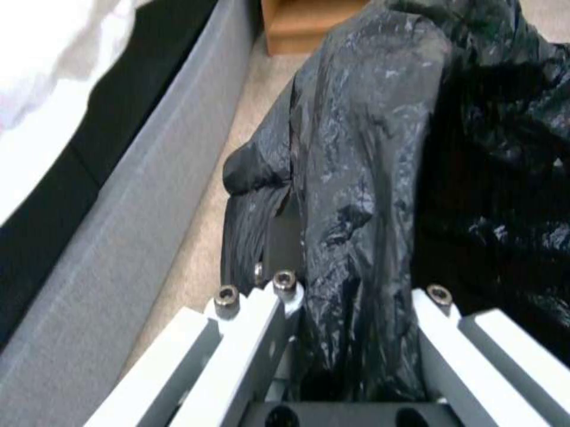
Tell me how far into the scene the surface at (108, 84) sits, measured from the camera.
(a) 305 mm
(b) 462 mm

b

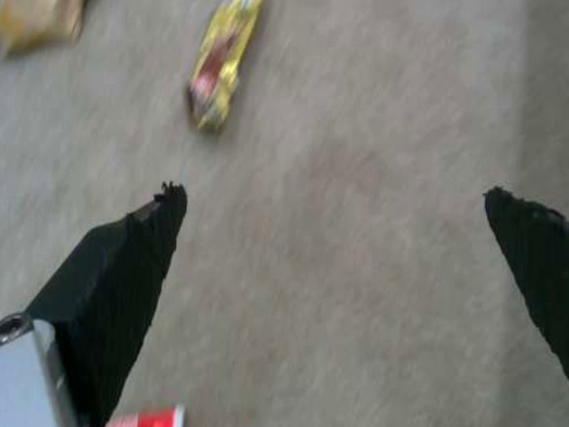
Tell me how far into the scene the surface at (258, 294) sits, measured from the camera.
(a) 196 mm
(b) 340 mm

b

